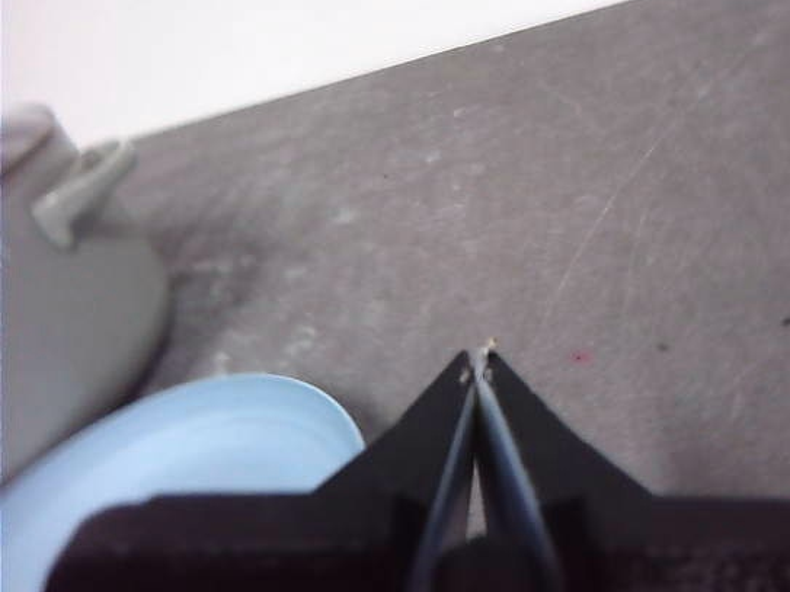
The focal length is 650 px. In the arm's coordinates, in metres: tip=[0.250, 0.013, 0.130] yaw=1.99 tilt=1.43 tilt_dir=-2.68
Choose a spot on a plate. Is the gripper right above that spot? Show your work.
Plate: at (160, 470)
Going straight down, the gripper lands: below the image
Offset right in the image ≈ -0.184 m
Offset up in the image ≈ 0.112 m
Image right, in the arm's axes = (cos(yaw), sin(yaw)) = (cos(1.99), sin(1.99)) = (-0.407, 0.913)
Image up, in the arm's axes = (-sin(yaw), cos(yaw)) = (-0.913, -0.407)
Move = offset right × image right + offset up × image up = -0.184 × (-0.407, 0.913) + 0.112 × (-0.913, -0.407) = (-0.027, -0.214) m
Goal = tip + move = (0.250, 0.013) + (-0.027, -0.214) = (0.223, -0.201) m
Distance to move = √((-0.027)² + (-0.214)²) = 0.216 m
Lined up (within 0.02 m)? 0.216 ≥ 0.02, so no
